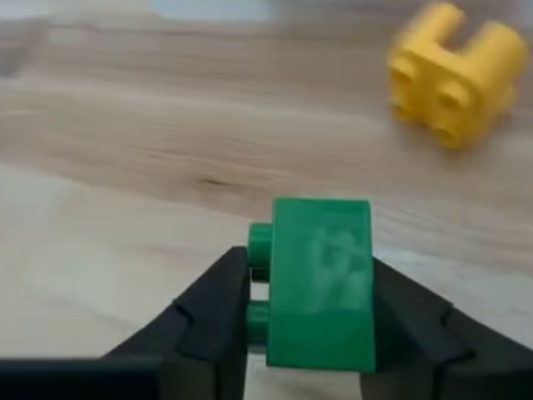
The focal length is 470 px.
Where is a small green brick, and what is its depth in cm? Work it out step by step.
Pixel: (319, 283)
Edges: (311, 199), (311, 369)
Size in the image = 369 − 199 = 170 px
Physical size ≈ 3.2 cm
Depth = focal length × physical size / size in the image = 470 × 3.2 / 170 = 8.8 cm
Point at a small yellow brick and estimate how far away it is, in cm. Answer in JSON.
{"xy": [455, 70], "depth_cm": 12.2}
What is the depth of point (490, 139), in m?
0.144
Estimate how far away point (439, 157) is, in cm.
14.6
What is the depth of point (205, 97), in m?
0.184
